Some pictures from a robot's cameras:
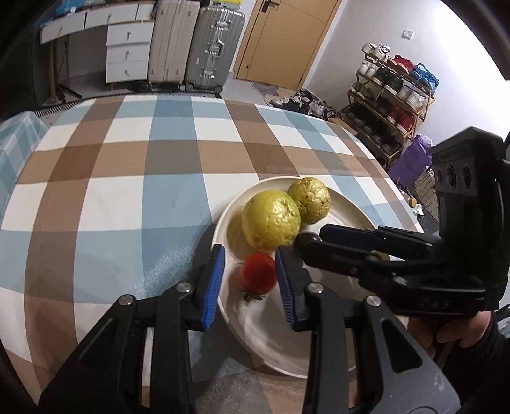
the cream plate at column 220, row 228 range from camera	16.8cm
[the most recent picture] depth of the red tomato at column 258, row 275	12.6cm
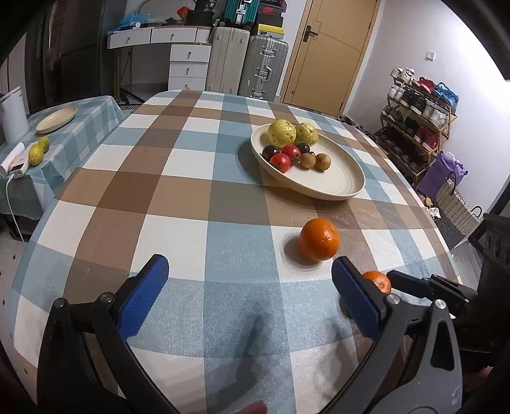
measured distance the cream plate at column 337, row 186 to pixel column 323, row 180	2.9cm
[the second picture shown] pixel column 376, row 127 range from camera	204.4cm
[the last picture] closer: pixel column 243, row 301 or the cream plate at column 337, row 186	Pixel column 243, row 301
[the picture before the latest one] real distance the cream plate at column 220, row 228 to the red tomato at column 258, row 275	5.9cm
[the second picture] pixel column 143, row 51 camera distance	157.3cm
